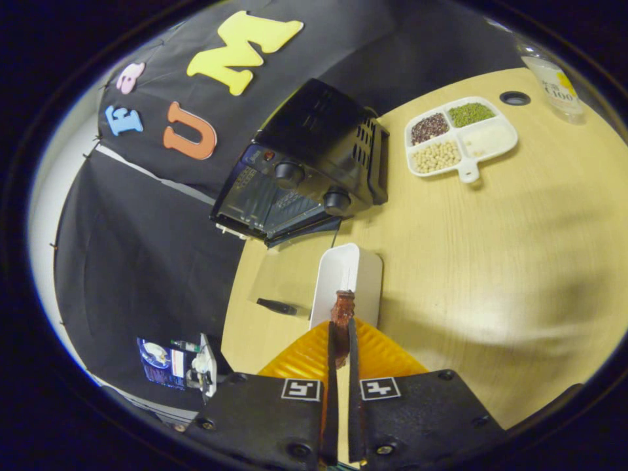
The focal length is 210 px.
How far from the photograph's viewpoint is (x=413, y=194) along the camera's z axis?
0.253m

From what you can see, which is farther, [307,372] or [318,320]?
[318,320]

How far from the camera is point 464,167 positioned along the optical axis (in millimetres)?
178

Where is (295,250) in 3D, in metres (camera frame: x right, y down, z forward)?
(-0.042, 0.037, 0.467)

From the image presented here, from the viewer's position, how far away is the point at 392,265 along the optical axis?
0.235 m

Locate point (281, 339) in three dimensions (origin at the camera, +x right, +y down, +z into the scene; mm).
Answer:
(-72, 236, 371)

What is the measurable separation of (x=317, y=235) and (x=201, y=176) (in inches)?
31.67

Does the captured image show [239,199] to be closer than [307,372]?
No

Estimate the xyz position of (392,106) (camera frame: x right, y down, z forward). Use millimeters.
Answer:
(196, -408, 438)

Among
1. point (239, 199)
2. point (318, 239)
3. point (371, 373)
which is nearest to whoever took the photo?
point (371, 373)

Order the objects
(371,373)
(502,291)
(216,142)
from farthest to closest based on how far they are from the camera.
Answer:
1. (216,142)
2. (502,291)
3. (371,373)

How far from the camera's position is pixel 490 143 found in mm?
155

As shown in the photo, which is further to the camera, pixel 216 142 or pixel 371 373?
pixel 216 142

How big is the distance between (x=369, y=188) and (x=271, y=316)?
0.369 metres

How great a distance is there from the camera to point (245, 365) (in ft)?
1.489

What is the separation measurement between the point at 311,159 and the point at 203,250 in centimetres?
119.7

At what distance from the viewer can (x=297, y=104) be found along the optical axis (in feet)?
0.780

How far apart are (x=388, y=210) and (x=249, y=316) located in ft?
1.624

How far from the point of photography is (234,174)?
0.280 m

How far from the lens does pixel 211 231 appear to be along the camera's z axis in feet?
3.909

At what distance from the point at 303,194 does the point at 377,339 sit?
0.220 meters

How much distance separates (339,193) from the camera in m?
0.254

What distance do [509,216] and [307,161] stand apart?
221 millimetres
